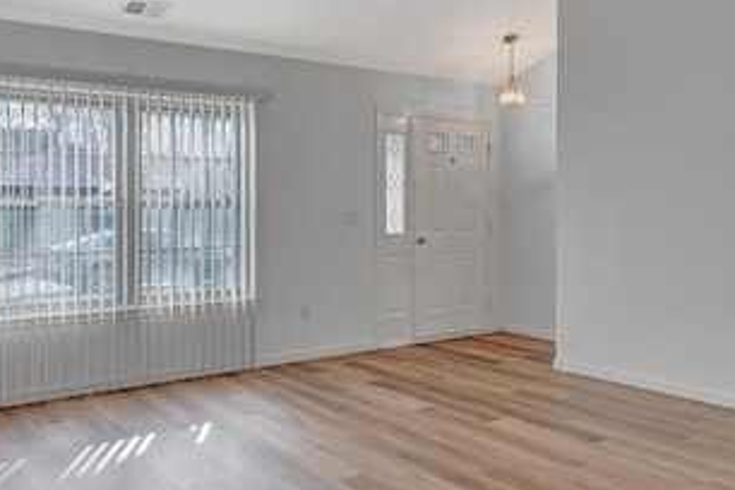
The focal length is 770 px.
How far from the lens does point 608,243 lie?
542 centimetres

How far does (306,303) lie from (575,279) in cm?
214

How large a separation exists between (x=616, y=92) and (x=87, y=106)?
3654 mm

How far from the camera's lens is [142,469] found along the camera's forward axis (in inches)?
152

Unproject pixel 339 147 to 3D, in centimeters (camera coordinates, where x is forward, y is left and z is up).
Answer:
(641, 23, 83)

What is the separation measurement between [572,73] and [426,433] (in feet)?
9.48

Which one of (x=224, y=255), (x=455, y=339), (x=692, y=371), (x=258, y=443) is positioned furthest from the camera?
(x=455, y=339)

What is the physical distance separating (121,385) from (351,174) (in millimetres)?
2440

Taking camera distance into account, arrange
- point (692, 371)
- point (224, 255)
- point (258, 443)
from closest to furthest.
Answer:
point (258, 443)
point (692, 371)
point (224, 255)

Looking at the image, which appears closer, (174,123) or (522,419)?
(522,419)

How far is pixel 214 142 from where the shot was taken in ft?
18.9

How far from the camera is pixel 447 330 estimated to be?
285 inches

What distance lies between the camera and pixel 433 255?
708 centimetres

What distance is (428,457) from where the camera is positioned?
397 cm

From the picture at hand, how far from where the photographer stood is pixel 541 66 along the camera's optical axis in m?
7.02

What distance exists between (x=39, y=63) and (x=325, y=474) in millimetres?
3245

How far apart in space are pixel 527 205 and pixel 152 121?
11.8 ft

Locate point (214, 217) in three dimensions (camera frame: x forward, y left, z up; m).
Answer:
(5.80, 1.14, 0.22)

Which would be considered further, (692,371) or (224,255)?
(224,255)

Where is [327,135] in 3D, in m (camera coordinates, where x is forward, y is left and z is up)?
(6.34, 0.33, 0.92)

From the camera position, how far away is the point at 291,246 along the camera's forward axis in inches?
244

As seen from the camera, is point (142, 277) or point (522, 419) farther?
point (142, 277)

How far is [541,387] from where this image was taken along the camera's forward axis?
5338 mm
